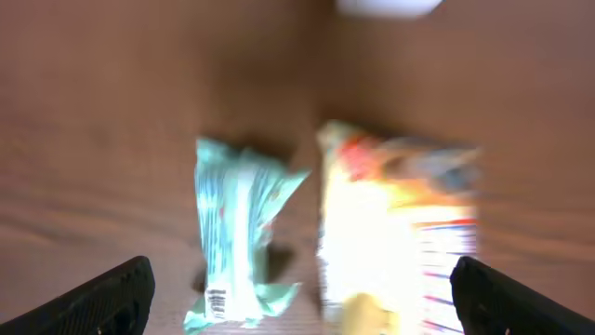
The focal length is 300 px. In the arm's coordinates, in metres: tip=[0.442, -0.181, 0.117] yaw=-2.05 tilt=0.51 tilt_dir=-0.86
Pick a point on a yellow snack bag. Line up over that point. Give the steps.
Yellow snack bag: at (400, 232)
Where the gripper would land: (266, 224)
Error right in the picture: about 0.082 m
Error up in the picture: about -0.004 m
Picture right, in the arm's axes = (cos(yaw), sin(yaw)) = (cos(-2.05), sin(-2.05)) = (-0.461, -0.887)
Picture up, in the arm's axes = (-sin(yaw), cos(yaw)) = (0.887, -0.461)
Move = error right * picture right + error up * picture up = 0.082 * (-0.461, -0.887) + (-0.004) * (0.887, -0.461) = (-0.041, -0.071) m
Goal = tip + move = (0.442, -0.181) + (-0.041, -0.071) = (0.401, -0.252) m
Distance to move = sqrt((-0.041)^2 + (-0.071)^2) = 0.082 m
Lined up to begin with (within 0.02 m)? 0.082 >= 0.02, so no
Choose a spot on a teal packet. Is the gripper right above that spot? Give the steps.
Teal packet: at (236, 236)
Where the gripper would land: (266, 224)
Error right in the picture: about -0.018 m
Error up in the picture: about -0.007 m
Picture right, in the arm's axes = (cos(yaw), sin(yaw)) = (cos(-2.05), sin(-2.05)) = (-0.461, -0.887)
Picture up, in the arm's axes = (-sin(yaw), cos(yaw)) = (0.887, -0.461)
Move = error right * picture right + error up * picture up = -0.018 * (-0.461, -0.887) + (-0.007) * (0.887, -0.461) = (0.002, 0.019) m
Goal = tip + move = (0.442, -0.181) + (0.002, 0.019) = (0.444, -0.162) m
Distance to move = sqrt(0.002^2 + 0.019^2) = 0.019 m
Lined up (within 0.02 m)? 0.019 < 0.02, so yes
